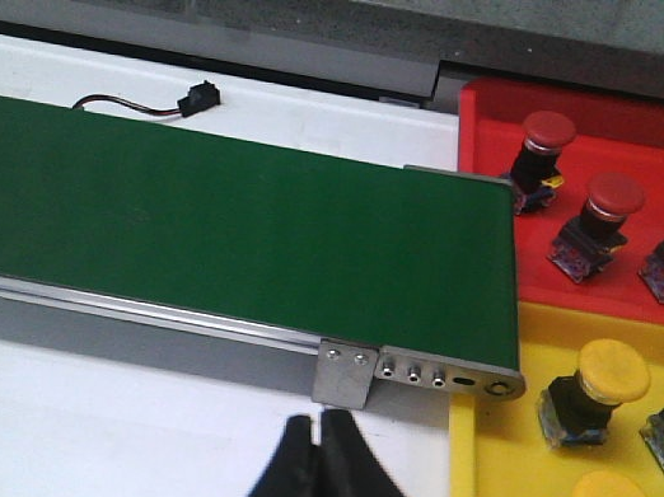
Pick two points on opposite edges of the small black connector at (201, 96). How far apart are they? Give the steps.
Actual size ≈ 3.8 cm
Edges: (178, 106), (217, 90)
Apparent size = √((217 - 178)² + (106 - 90)²) = 42 px
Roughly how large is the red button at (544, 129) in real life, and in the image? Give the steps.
Actual size ≈ 3.5 cm
Edges: (525, 129), (575, 129)
Apparent size = 575 - 525 = 50 px
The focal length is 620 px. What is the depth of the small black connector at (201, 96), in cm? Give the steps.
Depth = focal length · actual size / apparent size = 620 · 3.8 / 42 = 56.1 cm
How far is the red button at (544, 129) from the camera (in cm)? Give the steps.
Depth = focal length · actual size / apparent size = 620 · 3.5 / 50 = 43.4 cm
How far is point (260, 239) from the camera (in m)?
0.38
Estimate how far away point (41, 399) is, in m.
0.38
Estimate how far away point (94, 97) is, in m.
0.56
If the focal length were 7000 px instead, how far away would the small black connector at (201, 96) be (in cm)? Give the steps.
Depth = focal length · actual size / apparent size = 7000 · 3.8 / 42 = 633.3 cm
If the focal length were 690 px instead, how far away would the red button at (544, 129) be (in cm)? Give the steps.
Depth = focal length · actual size / apparent size = 690 · 3.5 / 50 = 48.3 cm
